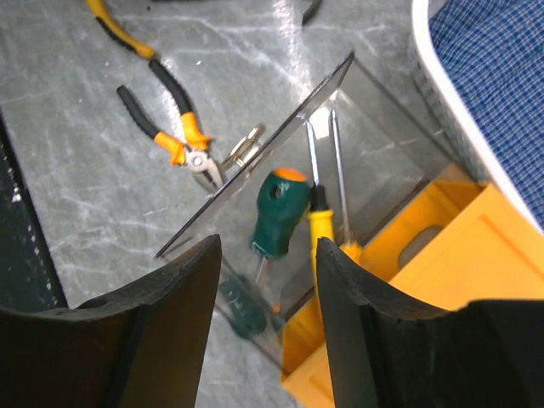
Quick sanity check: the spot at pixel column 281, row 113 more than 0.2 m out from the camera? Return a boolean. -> True
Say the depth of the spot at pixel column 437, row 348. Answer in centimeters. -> 4.2 cm, roughly.
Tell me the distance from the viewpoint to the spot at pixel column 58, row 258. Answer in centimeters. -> Roughly 34.2 cm.
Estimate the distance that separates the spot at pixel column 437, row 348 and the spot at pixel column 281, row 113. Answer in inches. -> Somewhere around 11.7 in.
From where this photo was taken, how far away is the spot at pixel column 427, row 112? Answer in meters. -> Depth: 0.314 m.
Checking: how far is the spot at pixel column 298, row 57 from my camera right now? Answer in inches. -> I'd estimate 12.3 in.
